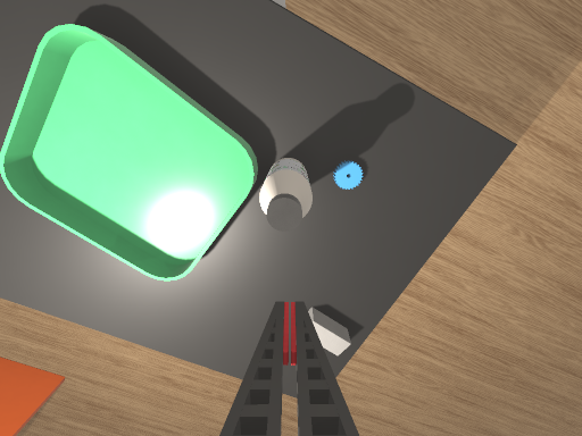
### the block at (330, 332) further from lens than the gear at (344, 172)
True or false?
True.

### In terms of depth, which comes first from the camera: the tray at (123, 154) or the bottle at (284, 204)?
The bottle.

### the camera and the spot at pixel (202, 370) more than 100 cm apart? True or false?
True.

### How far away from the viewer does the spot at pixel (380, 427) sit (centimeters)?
177.3 cm.

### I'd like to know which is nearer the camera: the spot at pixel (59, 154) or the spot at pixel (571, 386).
The spot at pixel (59, 154).

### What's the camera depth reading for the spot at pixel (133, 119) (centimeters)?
32.5 cm.

